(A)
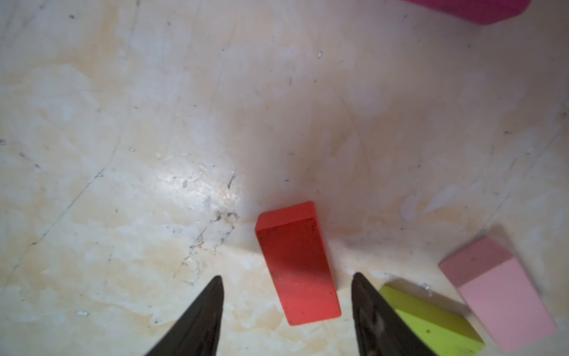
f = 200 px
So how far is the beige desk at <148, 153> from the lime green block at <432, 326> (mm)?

Around 174mm.

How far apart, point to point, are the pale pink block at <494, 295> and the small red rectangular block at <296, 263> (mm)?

Around 105mm.

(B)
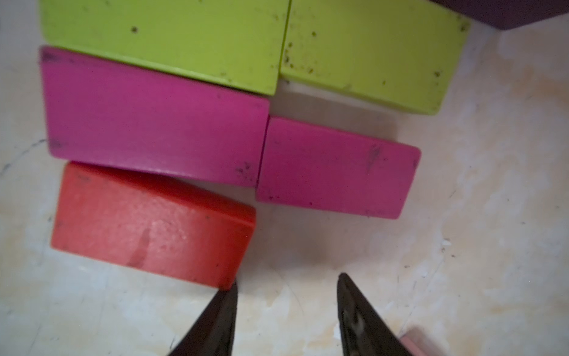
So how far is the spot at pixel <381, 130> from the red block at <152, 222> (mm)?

Around 97mm.

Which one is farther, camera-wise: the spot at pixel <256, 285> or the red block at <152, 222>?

The spot at pixel <256, 285>.

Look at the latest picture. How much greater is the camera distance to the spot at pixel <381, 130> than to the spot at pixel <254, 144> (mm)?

Around 23mm.

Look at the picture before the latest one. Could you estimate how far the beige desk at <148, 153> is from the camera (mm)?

Around 99mm.

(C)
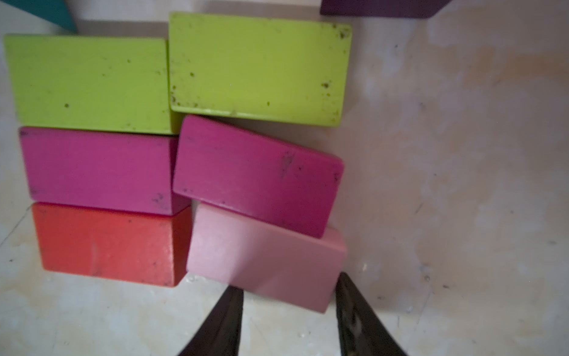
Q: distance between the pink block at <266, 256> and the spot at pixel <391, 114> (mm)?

Around 73mm.

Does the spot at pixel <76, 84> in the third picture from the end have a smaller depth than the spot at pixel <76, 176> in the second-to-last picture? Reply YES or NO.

NO.

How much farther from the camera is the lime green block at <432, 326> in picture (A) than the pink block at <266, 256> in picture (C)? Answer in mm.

35mm.

